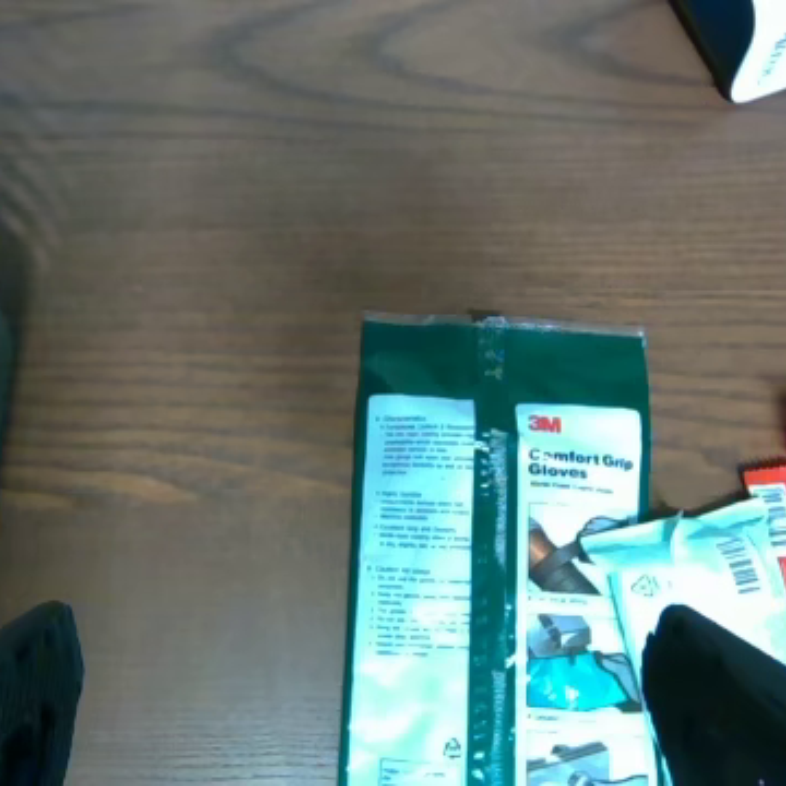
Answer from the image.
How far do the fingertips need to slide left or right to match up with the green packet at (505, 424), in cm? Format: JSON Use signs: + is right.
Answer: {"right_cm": 7.0}
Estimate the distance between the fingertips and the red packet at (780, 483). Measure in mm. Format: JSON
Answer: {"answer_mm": 299}
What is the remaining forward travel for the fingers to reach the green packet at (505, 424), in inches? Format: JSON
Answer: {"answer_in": 8.8}
